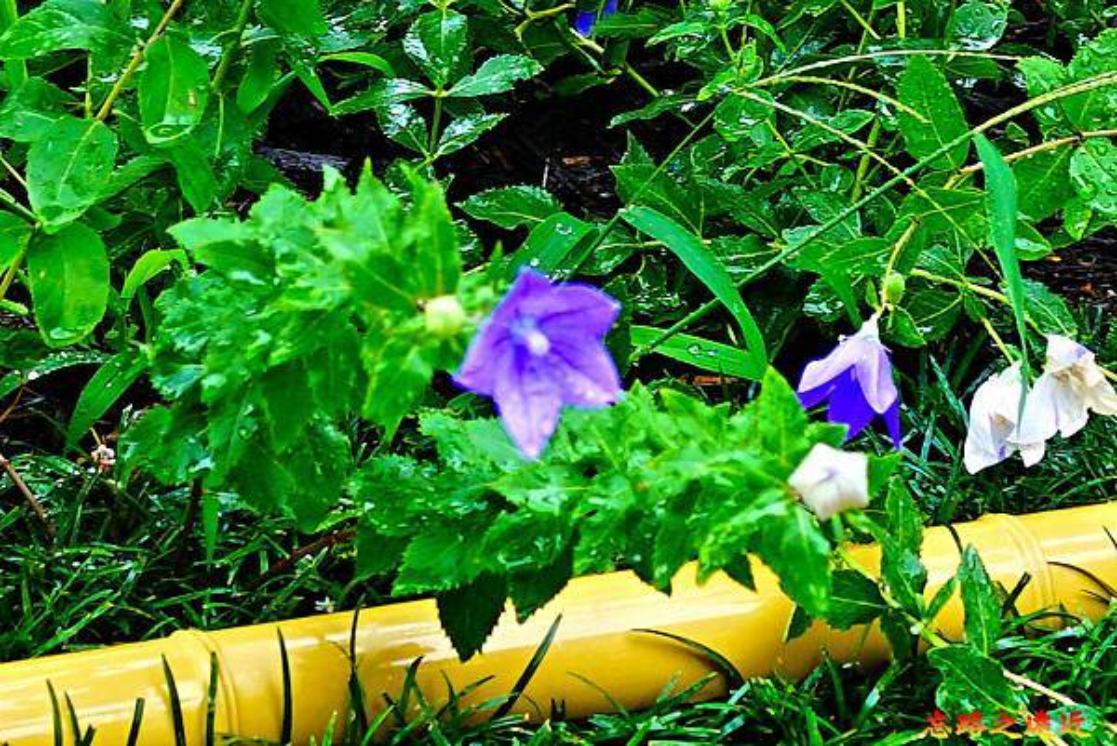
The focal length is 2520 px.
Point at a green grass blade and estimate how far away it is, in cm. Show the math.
Location: (1004, 233)
Endpoints: (987, 138), (1028, 378)
Apparent size = sqrt((1028 - 987)^2 + (378 - 138)^2) = 243 px
Actual size: about 9.4 cm
Distance = focal length * actual size / apparent size = 2520 * 9.4 / 243 = 97.5 cm
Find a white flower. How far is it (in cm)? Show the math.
Location: (998, 425)
Endpoints: (991, 466), (1006, 369)
Apparent size = sqrt((1006 - 991)^2 + (466 - 369)^2) = 98 px
Actual size: about 4.4 cm
Distance = focal length * actual size / apparent size = 2520 * 4.4 / 98 = 113.1 cm
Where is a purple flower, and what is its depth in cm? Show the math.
Location: (542, 356)
Endpoints: (507, 430), (579, 285)
Apparent size = sqrt((579 - 507)^2 + (430 - 285)^2) = 162 px
Actual size: about 5.3 cm
Distance = focal length * actual size / apparent size = 2520 * 5.3 / 162 = 82.4 cm
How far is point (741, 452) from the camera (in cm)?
86.9
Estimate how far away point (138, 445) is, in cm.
102.7
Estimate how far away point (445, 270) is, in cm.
82.0
